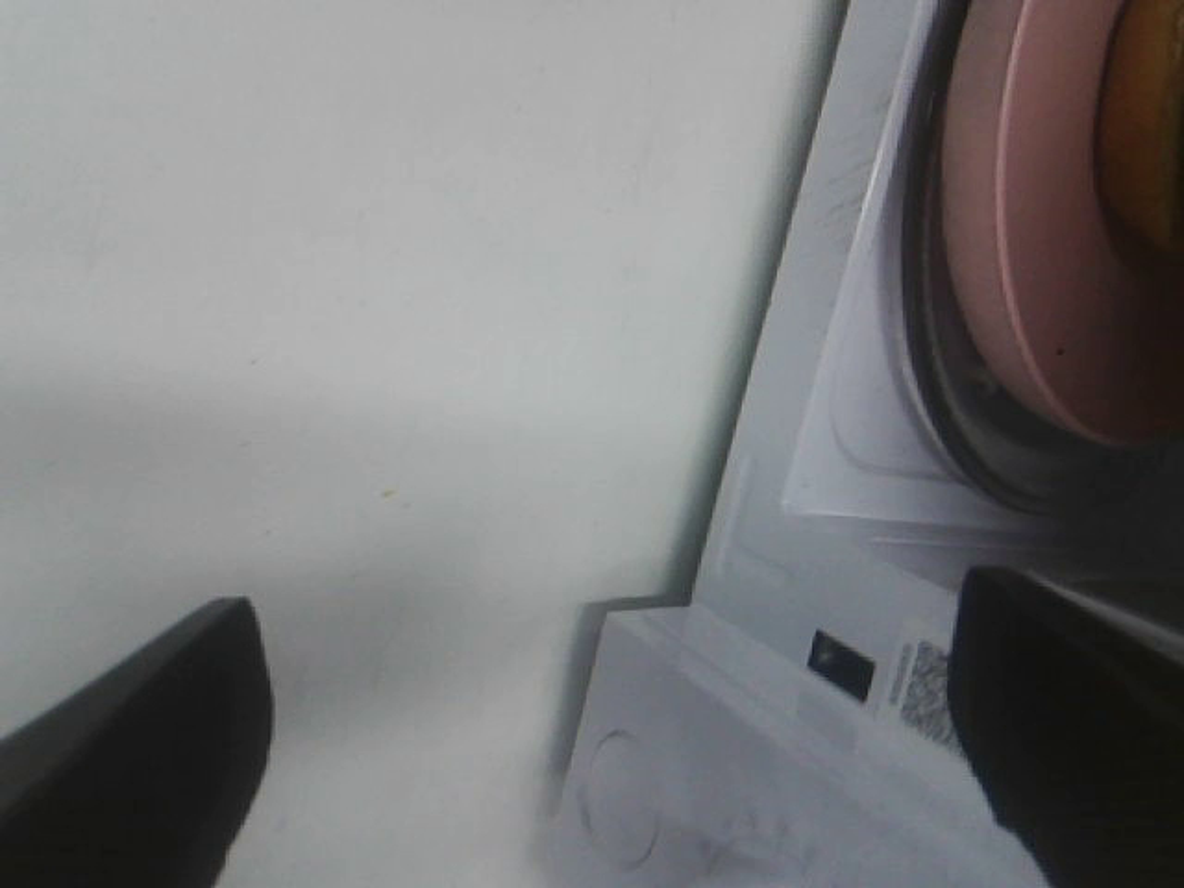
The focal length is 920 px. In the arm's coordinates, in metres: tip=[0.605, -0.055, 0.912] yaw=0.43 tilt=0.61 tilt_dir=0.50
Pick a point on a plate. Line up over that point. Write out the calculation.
Plate: at (1053, 243)
Where the gripper would land: (250, 380)
Gap right in the image ≈ 0.255 m
Gap up in the image ≈ 0.024 m
Image right, in the arm's axes = (cos(yaw), sin(yaw)) = (cos(0.43), sin(0.43)) = (0.909, 0.417)
Image up, in the arm's axes = (-sin(yaw), cos(yaw)) = (-0.417, 0.909)
Move = gap right × image right + gap up × image up = 0.255 × (0.909, 0.417) + 0.024 × (-0.417, 0.909) = (0.222, 0.128) m
Target = tip + move = (0.605, -0.055) + (0.222, 0.128) = (0.827, 0.073) m
Distance to move = √(0.222² + 0.128²) = 0.256 m
Already lined up (within 0.02 m)? 0.256 ≥ 0.02, so no
